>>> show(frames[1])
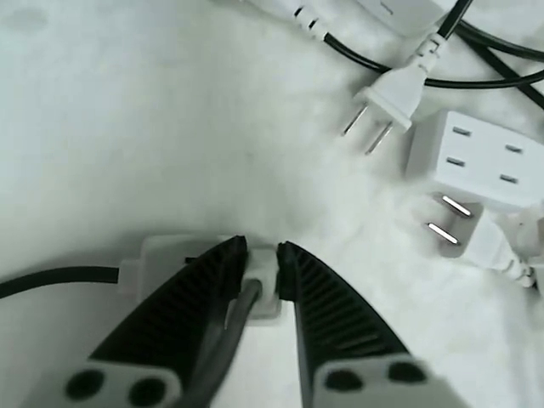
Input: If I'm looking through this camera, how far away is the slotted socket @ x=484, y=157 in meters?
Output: roughly 0.138 m
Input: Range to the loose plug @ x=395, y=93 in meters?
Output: roughly 0.138 m
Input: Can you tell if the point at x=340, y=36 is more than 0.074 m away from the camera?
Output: yep
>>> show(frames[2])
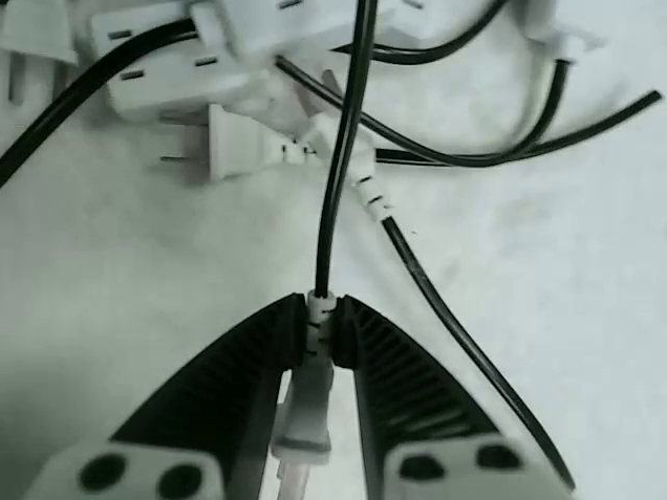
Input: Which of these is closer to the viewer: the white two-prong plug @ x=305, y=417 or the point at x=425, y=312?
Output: the white two-prong plug @ x=305, y=417
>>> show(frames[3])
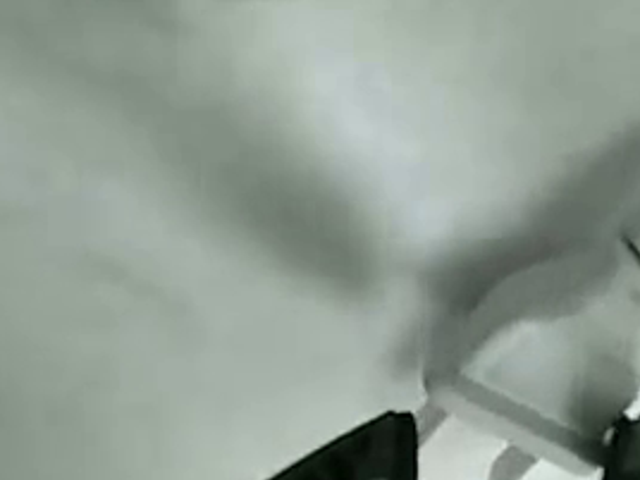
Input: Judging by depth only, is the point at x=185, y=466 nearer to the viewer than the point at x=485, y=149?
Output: nope
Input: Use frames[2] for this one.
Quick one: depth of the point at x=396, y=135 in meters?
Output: roughly 0.161 m
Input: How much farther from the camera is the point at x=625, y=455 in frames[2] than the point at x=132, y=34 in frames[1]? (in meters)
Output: 0.046 m
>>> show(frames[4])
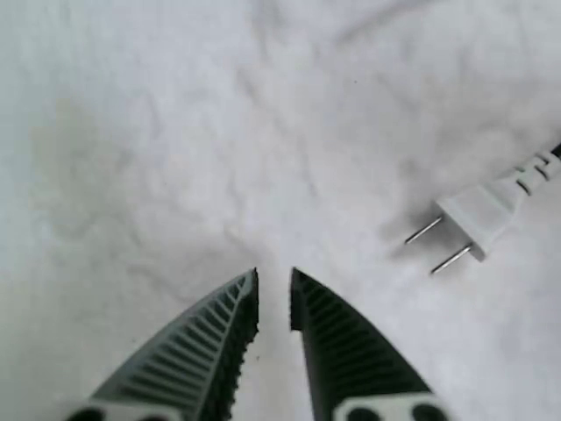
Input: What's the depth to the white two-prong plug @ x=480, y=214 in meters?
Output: roughly 0.122 m
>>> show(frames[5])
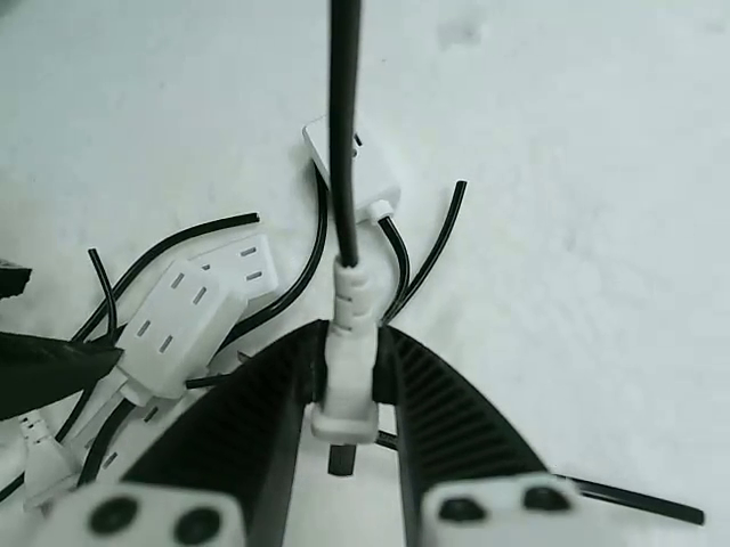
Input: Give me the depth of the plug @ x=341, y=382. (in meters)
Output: roughly 0.126 m
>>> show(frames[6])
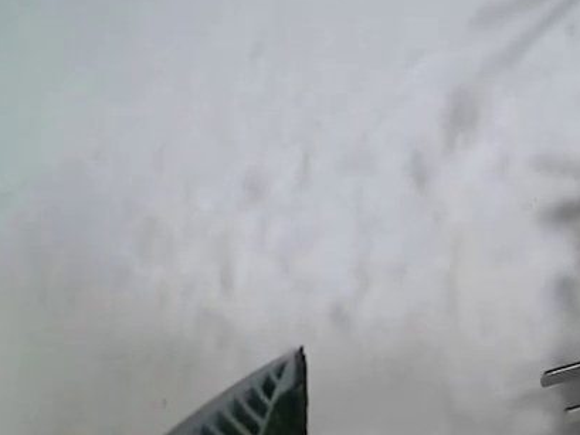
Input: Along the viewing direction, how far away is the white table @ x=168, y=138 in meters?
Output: roughly 0.222 m
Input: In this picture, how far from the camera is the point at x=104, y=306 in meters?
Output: roughly 0.201 m
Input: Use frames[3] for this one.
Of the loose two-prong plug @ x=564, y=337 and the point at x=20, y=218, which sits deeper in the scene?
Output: the point at x=20, y=218
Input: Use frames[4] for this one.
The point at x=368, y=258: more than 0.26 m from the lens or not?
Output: nope
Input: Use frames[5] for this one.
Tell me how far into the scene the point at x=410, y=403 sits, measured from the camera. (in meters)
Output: roughly 0.105 m
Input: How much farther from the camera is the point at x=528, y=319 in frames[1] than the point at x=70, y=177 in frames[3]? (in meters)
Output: 0.025 m
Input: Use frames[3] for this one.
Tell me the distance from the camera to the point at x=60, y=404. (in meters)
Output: roughly 0.154 m
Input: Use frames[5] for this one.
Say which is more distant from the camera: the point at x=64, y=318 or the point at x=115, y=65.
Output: the point at x=115, y=65
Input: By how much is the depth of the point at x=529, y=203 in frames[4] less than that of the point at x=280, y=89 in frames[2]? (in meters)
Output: 0.042 m
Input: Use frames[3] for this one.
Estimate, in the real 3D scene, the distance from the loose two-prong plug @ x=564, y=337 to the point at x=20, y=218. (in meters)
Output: roughly 0.066 m
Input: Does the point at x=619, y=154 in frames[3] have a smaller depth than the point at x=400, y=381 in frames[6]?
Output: yep
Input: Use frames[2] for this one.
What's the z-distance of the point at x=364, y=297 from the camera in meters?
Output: roughly 0.170 m
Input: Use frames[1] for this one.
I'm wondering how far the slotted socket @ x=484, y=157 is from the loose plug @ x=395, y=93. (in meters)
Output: roughly 0.039 m
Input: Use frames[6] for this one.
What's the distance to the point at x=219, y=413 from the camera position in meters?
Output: roughly 0.105 m
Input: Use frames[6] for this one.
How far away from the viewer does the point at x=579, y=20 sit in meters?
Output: roughly 0.215 m
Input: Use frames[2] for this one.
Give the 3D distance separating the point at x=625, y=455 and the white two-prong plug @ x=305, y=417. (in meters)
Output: roughly 0.140 m
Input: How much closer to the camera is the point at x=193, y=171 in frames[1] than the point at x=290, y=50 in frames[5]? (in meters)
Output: 0.145 m
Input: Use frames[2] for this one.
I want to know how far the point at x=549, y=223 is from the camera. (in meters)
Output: roughly 0.181 m
